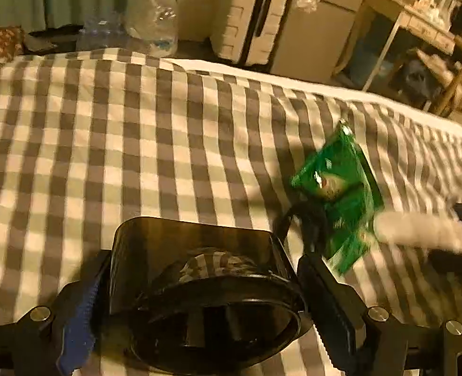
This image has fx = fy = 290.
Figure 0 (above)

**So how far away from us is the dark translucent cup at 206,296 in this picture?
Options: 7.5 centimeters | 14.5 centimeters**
7.5 centimeters

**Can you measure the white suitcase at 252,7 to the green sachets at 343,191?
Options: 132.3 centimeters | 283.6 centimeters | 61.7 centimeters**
132.3 centimeters

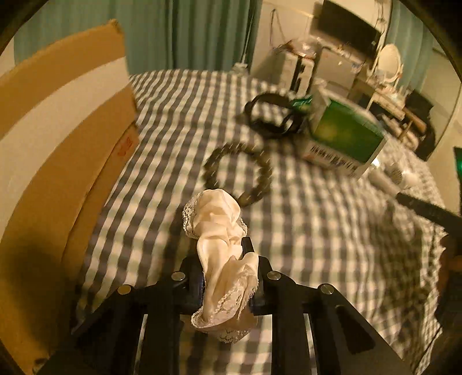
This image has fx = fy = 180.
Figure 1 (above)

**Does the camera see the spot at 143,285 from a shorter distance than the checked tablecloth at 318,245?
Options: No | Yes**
Yes

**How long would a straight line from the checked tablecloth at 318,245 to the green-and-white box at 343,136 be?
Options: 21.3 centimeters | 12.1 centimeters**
12.1 centimeters

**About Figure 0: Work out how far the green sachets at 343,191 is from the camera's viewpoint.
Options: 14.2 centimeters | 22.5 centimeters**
14.2 centimeters

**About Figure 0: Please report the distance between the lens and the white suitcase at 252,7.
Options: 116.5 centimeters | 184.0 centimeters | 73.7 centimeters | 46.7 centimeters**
116.5 centimeters

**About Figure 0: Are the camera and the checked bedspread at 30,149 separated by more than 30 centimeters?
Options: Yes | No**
No

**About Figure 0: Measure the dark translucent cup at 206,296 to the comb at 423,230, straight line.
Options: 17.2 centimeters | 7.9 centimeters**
17.2 centimeters

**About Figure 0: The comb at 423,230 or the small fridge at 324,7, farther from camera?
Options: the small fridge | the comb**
the small fridge

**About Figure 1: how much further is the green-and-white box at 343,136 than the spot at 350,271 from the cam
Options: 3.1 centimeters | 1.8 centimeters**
3.1 centimeters

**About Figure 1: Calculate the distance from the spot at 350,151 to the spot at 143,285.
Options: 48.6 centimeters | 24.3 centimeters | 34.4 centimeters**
24.3 centimeters

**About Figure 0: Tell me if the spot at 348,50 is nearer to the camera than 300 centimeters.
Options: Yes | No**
Yes

